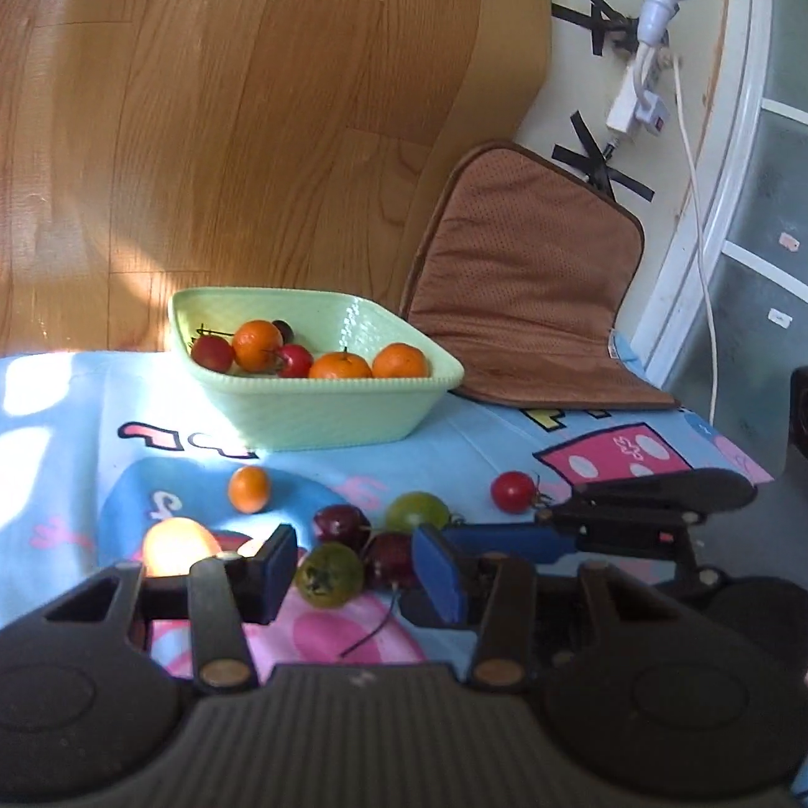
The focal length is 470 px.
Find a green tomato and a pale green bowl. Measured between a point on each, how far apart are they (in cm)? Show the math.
Green tomato: pixel (331, 575), depth ≈ 17.1 cm
Pale green bowl: pixel (314, 411), depth ≈ 24.5 cm
Gap in the image plane ≈ 6.7 cm
Depth gap = 24.5 - 17.1 = 7.4 cm
Straight-line distance = sqrt(gap in the image plane^2 + depth gap^2) = sqrt(6.7^2 + 7.4^2) = 10.0 cm
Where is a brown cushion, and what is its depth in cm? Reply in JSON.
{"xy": [525, 280], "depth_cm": 49.4}
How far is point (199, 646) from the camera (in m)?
0.07
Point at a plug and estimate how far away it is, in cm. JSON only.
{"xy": [652, 112], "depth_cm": 35.0}
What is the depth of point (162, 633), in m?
0.15
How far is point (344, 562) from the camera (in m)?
0.17
